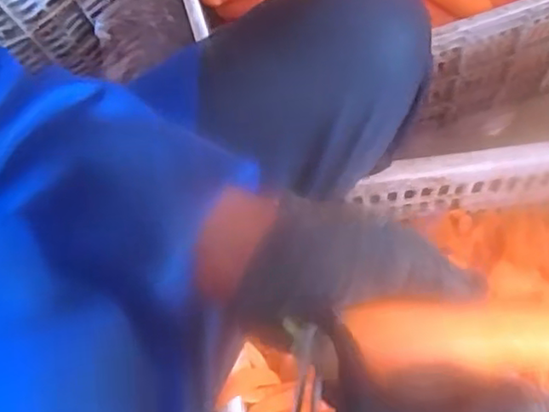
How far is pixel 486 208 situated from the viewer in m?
0.66

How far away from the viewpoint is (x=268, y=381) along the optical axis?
0.55 meters

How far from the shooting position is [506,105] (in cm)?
88.6

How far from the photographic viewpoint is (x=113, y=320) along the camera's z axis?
0.957 ft

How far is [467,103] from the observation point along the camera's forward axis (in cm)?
84.3

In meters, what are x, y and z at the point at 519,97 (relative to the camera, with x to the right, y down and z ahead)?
(0.373, -0.164, 0.881)

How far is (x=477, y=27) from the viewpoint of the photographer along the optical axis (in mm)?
671

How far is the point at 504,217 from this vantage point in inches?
26.38

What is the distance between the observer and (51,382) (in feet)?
0.84

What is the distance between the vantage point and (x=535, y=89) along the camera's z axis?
87.5 centimetres
